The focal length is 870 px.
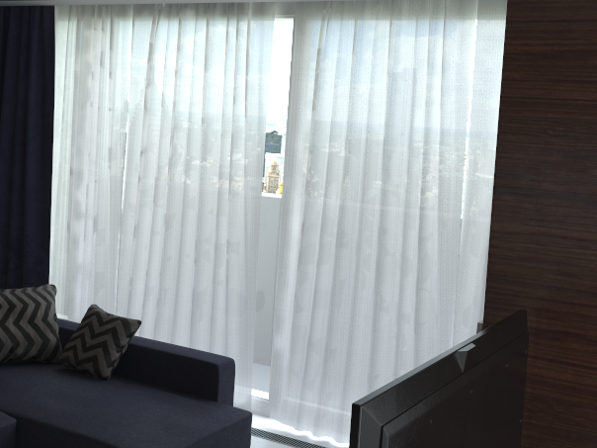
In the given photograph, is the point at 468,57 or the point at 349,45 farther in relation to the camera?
the point at 349,45

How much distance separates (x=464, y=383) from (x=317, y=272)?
2989 millimetres

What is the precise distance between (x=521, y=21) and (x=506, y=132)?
36cm

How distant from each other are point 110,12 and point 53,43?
511 millimetres

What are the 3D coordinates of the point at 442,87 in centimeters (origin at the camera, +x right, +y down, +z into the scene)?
(78, -74, 468)

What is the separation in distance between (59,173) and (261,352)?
1961 mm

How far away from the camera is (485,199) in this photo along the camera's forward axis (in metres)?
4.68

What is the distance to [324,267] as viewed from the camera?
203 inches

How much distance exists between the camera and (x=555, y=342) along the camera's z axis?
2.84 m

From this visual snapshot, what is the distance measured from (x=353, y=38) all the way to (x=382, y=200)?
960 millimetres

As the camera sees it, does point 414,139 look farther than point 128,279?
No

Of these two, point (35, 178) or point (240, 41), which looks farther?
point (35, 178)

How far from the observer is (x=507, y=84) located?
285 centimetres

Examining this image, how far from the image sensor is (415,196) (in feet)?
15.9

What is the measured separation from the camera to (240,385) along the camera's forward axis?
5.55 m

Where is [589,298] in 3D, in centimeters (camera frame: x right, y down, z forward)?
(92, 23, 278)

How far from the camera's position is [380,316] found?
4.96m

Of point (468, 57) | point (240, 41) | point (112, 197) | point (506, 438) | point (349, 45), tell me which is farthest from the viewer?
point (112, 197)

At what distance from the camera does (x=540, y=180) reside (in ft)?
9.27

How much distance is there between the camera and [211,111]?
217 inches

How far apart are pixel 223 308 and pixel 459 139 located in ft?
6.25

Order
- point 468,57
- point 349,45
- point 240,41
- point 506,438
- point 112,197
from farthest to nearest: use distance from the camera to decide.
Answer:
1. point 112,197
2. point 240,41
3. point 349,45
4. point 468,57
5. point 506,438

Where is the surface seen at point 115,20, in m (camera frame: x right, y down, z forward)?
(-1.25, -1.39, 5.86)
